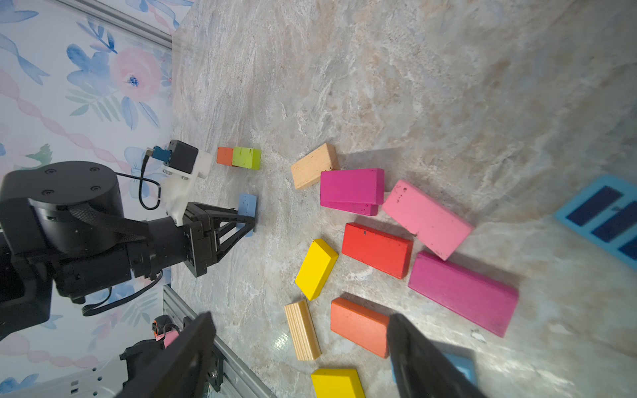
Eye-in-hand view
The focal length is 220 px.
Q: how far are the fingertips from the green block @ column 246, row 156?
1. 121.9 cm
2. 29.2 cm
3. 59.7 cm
2.
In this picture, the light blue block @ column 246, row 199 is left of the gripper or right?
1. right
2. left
2.
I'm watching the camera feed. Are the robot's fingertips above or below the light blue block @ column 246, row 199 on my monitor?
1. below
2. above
1.
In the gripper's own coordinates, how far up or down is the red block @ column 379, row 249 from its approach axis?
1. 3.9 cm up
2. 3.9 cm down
2.
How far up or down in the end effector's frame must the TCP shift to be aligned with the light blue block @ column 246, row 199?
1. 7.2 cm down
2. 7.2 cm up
1.
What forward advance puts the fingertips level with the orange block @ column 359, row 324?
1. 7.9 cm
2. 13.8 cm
1.
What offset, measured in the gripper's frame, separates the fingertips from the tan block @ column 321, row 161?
1.7 cm to the right, then 1.3 cm up, then 17.5 cm forward
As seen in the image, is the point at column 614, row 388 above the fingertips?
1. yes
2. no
2.
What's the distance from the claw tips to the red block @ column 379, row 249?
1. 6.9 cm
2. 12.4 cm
2.
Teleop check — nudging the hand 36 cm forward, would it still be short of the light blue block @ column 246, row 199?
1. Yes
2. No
2.
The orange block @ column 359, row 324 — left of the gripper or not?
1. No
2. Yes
1.
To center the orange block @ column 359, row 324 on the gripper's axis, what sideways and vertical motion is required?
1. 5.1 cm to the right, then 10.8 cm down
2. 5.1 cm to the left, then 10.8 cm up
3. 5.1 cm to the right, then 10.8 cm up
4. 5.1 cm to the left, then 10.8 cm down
1.
